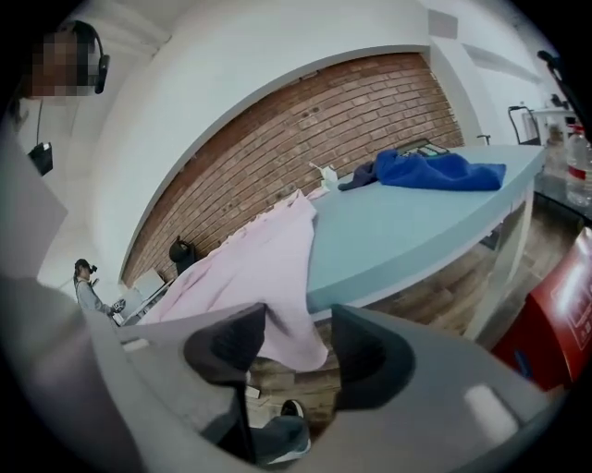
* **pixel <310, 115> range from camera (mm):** 671
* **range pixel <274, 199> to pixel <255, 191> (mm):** 134
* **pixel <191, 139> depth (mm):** 637
